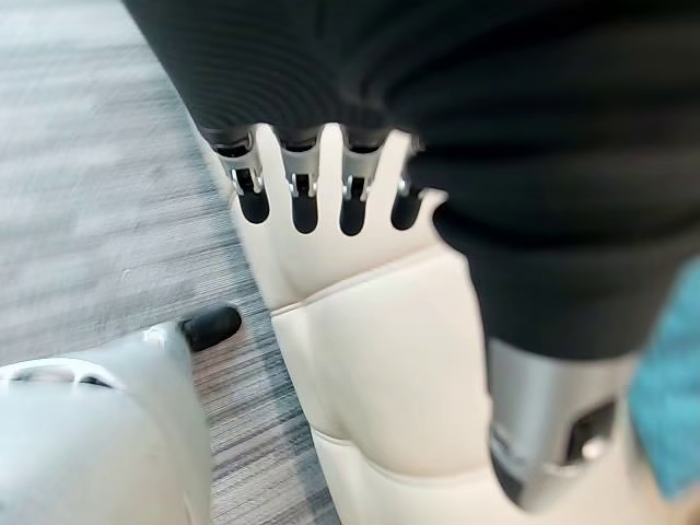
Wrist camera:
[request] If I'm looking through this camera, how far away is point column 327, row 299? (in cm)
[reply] 34.9
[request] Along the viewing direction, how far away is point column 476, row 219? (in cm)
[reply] 6.0
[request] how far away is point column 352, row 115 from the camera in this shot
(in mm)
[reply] 83
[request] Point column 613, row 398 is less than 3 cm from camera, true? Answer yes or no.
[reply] No
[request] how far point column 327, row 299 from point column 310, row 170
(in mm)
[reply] 197
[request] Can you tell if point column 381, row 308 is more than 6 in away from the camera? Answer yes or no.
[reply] Yes
